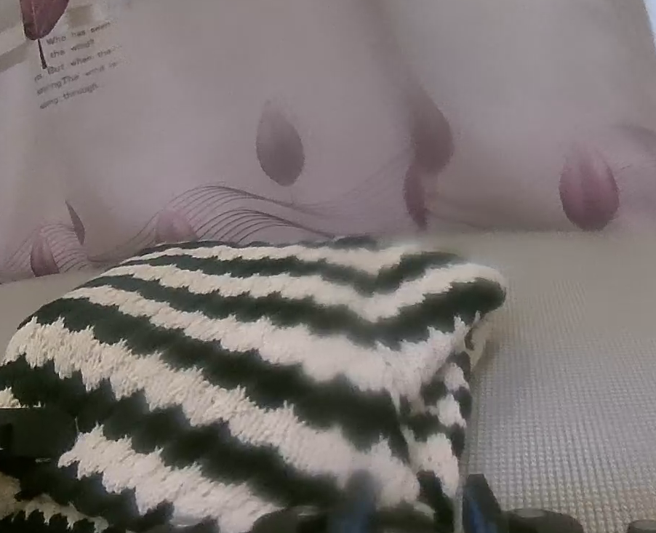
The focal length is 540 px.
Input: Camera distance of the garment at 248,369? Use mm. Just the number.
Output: 187
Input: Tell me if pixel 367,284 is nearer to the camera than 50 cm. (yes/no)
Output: yes
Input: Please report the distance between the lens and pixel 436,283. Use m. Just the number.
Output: 0.24
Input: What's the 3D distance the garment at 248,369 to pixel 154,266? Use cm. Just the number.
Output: 12
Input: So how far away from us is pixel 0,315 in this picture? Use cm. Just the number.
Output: 57
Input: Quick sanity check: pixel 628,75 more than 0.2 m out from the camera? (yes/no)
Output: yes
